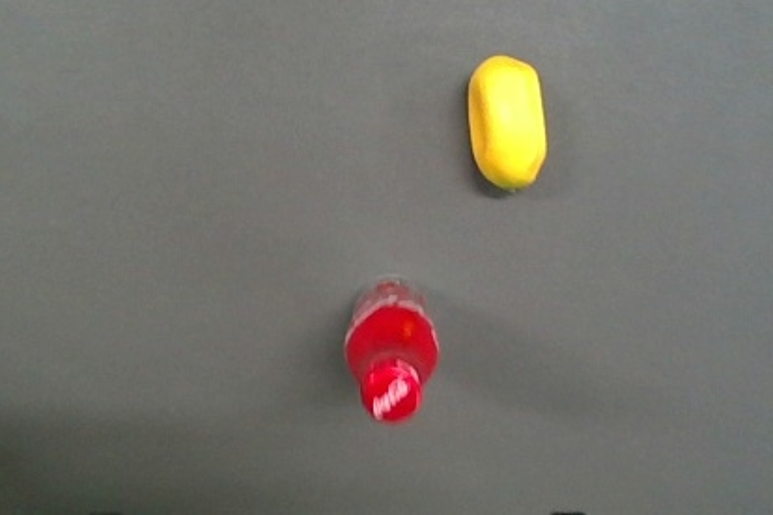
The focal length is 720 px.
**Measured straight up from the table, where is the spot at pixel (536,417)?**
0.0 cm.

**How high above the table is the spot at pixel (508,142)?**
4.4 cm.

